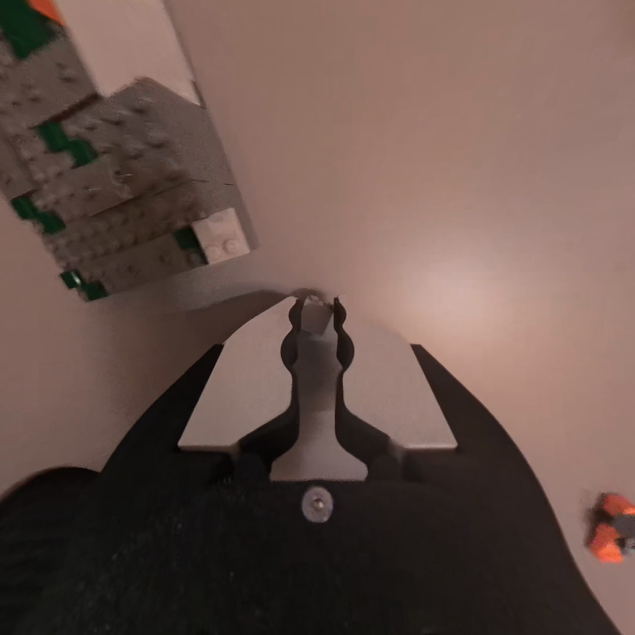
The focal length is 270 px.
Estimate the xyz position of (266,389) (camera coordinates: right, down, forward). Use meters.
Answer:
(-0.015, 0.021, 0.078)

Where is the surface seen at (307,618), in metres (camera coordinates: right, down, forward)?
(-0.001, 0.042, 0.038)

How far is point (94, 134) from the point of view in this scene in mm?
95

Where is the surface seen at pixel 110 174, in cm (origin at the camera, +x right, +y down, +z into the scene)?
(-7.7, -5.3, 9.9)

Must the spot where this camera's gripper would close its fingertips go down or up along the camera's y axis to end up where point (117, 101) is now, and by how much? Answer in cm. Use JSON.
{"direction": "up", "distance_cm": 4.6}

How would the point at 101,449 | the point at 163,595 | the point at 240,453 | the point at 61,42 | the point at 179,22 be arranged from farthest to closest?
the point at 101,449
the point at 179,22
the point at 61,42
the point at 240,453
the point at 163,595

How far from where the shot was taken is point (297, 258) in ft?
0.513

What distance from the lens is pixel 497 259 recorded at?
15.8 centimetres

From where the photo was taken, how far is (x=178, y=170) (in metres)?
0.075

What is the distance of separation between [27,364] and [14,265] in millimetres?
59

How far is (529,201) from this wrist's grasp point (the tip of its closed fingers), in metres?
0.135

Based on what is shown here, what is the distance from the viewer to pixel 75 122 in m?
0.095

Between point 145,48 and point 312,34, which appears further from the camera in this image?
point 312,34

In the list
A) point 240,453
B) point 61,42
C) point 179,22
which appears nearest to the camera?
point 240,453

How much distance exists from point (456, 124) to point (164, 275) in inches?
6.69

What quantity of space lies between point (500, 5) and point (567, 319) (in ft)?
0.574

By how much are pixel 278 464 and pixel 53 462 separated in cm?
14.4

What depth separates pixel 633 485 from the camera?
0.183 metres

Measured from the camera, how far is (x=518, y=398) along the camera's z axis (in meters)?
0.172

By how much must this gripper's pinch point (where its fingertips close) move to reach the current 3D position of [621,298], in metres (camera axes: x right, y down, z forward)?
(0.186, -0.003, 0.019)

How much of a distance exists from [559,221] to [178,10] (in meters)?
0.235

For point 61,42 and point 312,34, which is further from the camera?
point 312,34

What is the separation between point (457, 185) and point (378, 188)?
4.5 centimetres

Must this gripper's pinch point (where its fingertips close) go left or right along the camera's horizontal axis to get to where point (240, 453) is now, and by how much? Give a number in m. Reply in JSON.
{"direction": "left", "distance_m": 0.018}

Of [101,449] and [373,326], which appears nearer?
[373,326]

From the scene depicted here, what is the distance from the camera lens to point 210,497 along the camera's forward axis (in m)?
0.050

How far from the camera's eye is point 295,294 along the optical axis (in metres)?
0.160
